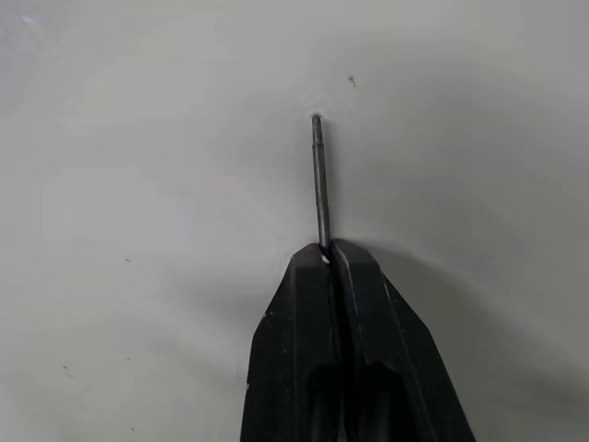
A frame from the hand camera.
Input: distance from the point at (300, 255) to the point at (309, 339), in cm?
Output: 2.5
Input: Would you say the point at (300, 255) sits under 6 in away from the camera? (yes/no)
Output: yes
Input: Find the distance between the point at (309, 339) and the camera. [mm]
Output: 63
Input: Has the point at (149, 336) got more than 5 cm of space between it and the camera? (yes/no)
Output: yes
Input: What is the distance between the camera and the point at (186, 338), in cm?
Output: 11.0
